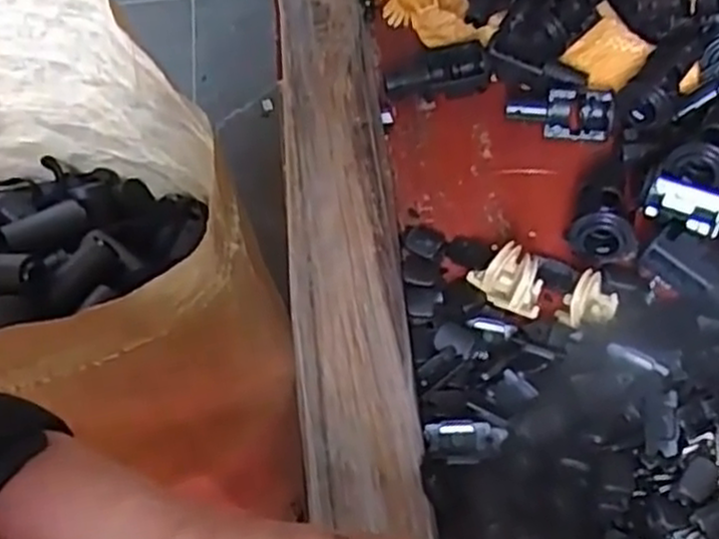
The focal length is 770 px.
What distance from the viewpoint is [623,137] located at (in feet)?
1.210

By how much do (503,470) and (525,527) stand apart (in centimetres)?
2.1

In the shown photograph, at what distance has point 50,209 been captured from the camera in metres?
0.638

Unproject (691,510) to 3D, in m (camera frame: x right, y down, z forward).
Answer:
(0.121, 0.088, 0.277)

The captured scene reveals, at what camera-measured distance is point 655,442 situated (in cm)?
28.3

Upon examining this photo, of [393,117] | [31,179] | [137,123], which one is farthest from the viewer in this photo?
[31,179]

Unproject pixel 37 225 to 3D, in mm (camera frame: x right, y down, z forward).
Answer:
(-258, -35, 625)

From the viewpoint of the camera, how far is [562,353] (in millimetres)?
306

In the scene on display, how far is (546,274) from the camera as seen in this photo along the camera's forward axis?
339 millimetres

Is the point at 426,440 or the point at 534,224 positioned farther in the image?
the point at 534,224

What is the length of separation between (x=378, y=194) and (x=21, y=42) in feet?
1.206

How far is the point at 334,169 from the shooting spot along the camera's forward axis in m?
0.357

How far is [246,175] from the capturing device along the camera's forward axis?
1.409 m

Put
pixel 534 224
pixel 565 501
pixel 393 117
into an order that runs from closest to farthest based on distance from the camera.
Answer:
pixel 565 501
pixel 534 224
pixel 393 117

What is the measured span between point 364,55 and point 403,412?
0.661 ft

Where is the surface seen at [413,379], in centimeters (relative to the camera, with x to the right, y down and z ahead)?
(2.2, 4.4, 30.6)

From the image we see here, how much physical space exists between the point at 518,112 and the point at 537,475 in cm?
18.4

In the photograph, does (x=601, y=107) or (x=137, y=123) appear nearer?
(x=601, y=107)

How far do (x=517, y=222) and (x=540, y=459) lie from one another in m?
0.123

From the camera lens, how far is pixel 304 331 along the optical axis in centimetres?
31.5

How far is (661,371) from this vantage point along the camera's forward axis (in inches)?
11.65

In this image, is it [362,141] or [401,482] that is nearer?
[401,482]

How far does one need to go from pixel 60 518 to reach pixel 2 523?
0.053ft
